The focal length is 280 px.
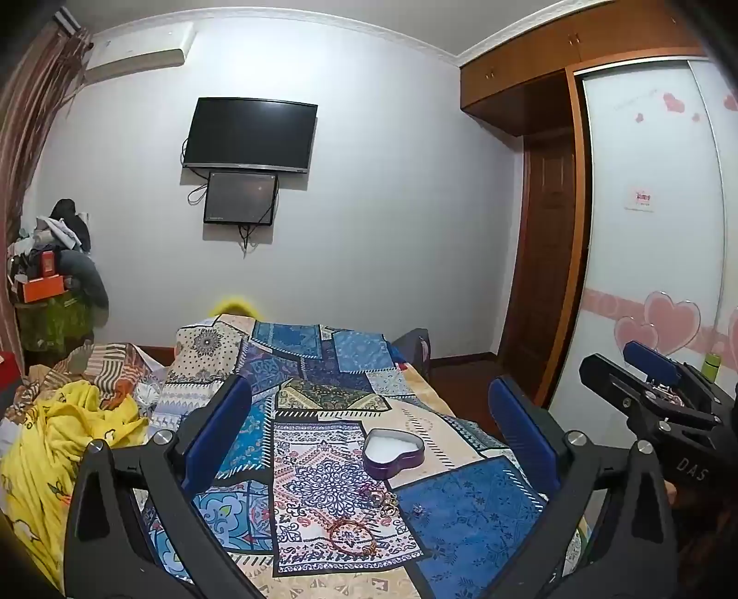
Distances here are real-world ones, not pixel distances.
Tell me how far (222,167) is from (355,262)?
0.988 m

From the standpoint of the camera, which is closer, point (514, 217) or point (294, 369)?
point (294, 369)

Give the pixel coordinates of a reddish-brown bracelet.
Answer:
(353,537)

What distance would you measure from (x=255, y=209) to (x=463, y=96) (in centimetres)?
174.6

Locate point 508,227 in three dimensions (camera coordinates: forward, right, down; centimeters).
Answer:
(214.5, 117.2, -58.5)

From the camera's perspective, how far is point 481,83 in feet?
4.871

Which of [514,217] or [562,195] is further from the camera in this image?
[514,217]

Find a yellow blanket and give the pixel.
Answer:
[51,443]

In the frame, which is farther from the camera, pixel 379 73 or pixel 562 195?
pixel 562 195

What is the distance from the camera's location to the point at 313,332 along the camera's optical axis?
3.521 feet

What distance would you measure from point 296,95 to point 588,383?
1.866 metres

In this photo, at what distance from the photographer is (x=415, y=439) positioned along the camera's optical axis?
427mm

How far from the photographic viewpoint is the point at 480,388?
1.912m

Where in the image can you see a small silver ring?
(419,509)

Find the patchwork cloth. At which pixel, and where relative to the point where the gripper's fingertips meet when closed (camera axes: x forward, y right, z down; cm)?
[466,512], offset (15.0, 12.9, 25.1)

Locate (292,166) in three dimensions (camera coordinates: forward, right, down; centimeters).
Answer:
(141.1, -42.7, -72.4)

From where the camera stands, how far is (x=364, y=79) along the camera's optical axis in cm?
146.9

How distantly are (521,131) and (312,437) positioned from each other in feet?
8.367

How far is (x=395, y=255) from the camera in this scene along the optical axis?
1.828 meters

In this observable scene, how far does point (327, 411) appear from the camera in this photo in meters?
0.535

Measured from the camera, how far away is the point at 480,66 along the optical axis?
4.716 ft

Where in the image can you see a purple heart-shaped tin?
(393, 452)
